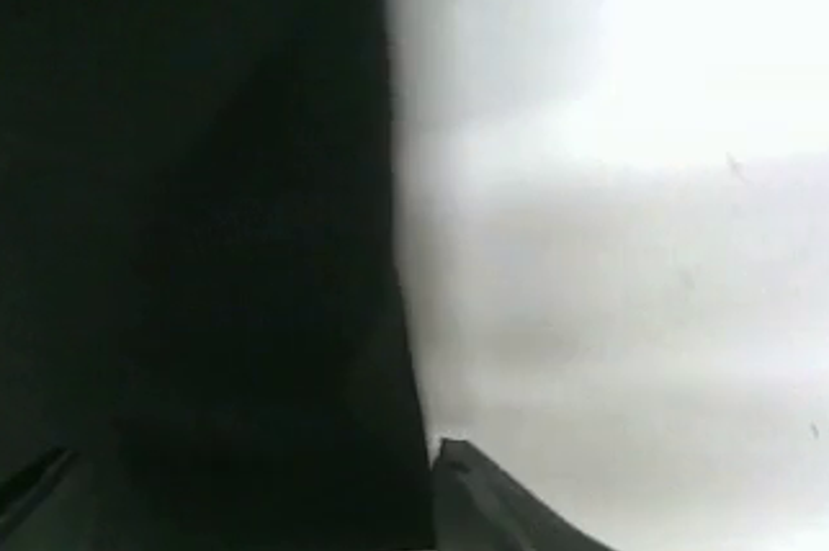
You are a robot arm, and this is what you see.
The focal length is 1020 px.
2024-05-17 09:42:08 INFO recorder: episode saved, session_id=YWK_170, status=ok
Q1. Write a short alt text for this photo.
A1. Blurry close-up split between dark and light

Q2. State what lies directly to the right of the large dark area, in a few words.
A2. a pale, whitish surface

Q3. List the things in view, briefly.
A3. dark object, pale surface, gripper finger tips

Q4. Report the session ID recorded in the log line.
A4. The session ID is YWK_170.

